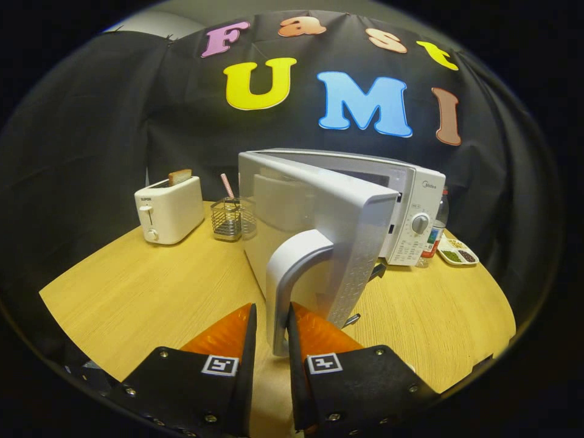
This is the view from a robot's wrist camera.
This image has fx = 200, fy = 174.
- camera-to-wooden table near <149, 291> distance: 29.1 centimeters
- the bottle near <436, 234> depth: 36.1 centimeters
- measured depth of the spot at <154, 251>: 43.9 centimeters
- larger camera distance the white toaster near <170, 210> or the white microwave near <412, 201>: the white toaster
- farthest of the spot at <196, 306> and the spot at <246, 371>: the spot at <196, 306>
- the spot at <165, 109> depth (from camera): 67.9 centimeters
- the spot at <370, 300> distance from lens: 30.4 centimeters
